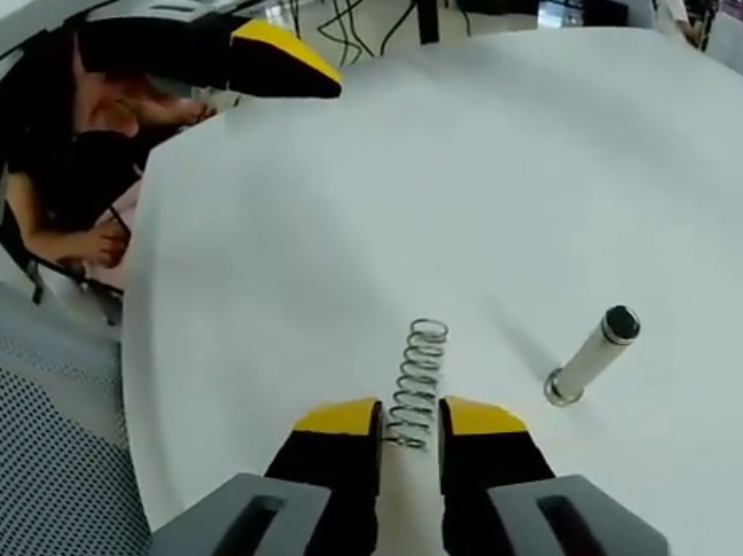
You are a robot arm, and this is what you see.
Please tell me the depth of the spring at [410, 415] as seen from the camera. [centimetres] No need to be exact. 12 centimetres
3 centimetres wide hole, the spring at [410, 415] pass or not yes
